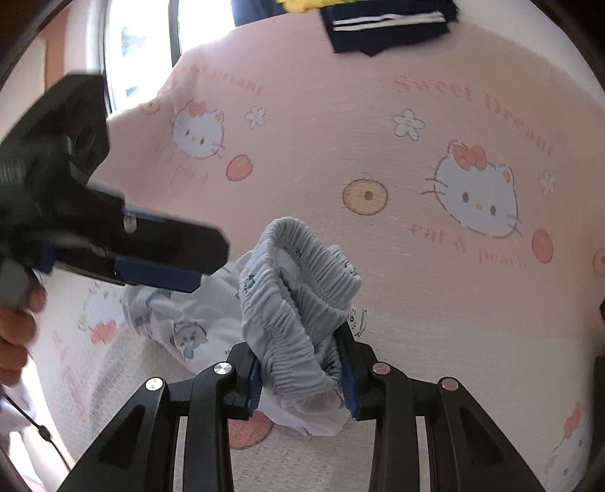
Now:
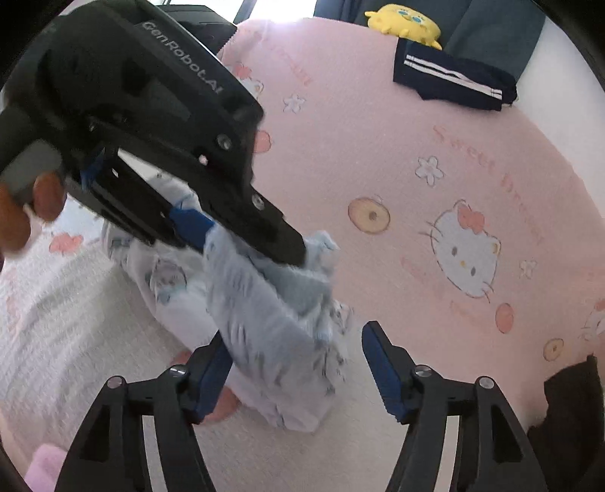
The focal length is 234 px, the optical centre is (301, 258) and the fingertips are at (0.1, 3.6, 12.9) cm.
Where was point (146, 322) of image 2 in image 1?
[183, 375]
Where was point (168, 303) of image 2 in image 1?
[192, 356]
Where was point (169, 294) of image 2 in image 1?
[192, 349]
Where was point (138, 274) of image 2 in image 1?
[164, 340]
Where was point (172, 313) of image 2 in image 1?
[199, 363]
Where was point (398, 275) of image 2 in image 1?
[412, 244]
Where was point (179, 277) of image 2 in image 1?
[198, 330]
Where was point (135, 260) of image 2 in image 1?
[158, 330]
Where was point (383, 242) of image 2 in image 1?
[387, 217]
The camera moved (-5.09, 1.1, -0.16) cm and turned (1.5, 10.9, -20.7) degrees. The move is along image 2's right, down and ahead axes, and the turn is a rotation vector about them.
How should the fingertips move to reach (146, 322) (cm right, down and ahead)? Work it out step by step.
Same point in image 1: (183, 375)
Lens distortion: too large to triangulate
Depth by eye ≈ 15.2 cm
Right of the camera ≈ -12.4 cm
Down from the camera ≈ 5.1 cm
From the fingertips = (right, down, depth) − fingertips = (-12.4, 5.1, 15.2) − (0.1, 3.6, 12.9) = (-12.5, 1.5, 2.3) cm
Between the fingers? no
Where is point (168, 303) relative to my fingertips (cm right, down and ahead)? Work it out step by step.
Same point in image 1: (192, 356)
Lens distortion: too large to triangulate
Depth by eye ≈ 14.3 cm
Right of the camera ≈ -9.4 cm
Down from the camera ≈ 3.1 cm
From the fingertips = (right, down, depth) − fingertips = (-9.4, 3.1, 14.3) − (0.1, 3.6, 12.9) = (-9.5, -0.5, 1.4) cm
Between the fingers? no
